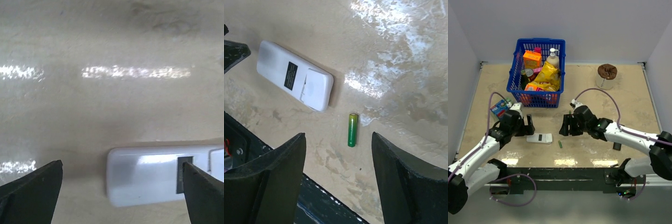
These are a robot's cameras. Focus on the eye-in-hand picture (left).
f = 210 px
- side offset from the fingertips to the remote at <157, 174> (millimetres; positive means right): 31
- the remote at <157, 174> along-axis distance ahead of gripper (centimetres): 2.1
